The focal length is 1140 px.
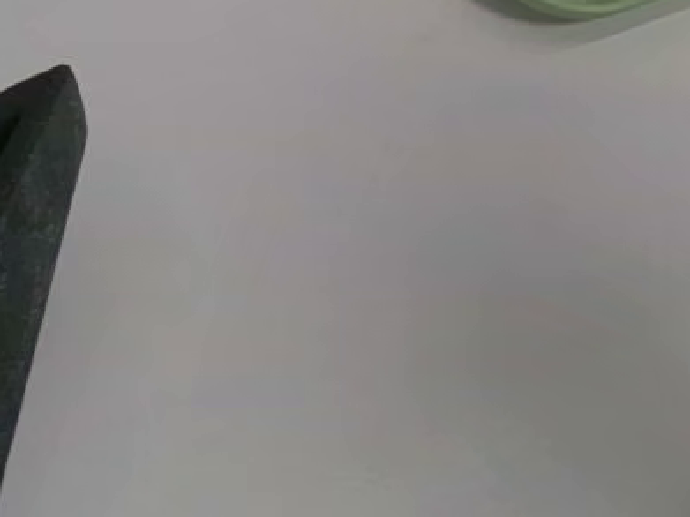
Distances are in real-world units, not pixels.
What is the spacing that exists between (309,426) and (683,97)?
0.445 ft

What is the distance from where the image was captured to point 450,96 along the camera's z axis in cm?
29.8

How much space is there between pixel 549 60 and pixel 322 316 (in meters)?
0.093

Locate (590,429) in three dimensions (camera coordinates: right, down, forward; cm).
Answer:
(6.3, 4.3, 29.3)

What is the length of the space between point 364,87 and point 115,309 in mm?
84

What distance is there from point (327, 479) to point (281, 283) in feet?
0.159

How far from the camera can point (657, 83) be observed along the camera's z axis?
30.8 centimetres

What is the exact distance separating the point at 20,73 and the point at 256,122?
0.193 feet

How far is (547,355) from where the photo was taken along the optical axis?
0.293 meters

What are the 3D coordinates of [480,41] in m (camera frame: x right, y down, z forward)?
(0.037, -0.059, 0.301)

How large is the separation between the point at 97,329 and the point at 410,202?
8.3 centimetres

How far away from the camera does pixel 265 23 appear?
0.960 ft

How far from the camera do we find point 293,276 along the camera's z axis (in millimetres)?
286

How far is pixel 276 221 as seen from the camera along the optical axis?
28.7 cm

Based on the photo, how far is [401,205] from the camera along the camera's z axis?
29.2 cm

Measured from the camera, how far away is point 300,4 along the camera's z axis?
29.5 cm

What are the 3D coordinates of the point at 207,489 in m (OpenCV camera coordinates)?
(-0.032, 0.054, 0.276)

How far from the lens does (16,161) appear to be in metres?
0.104
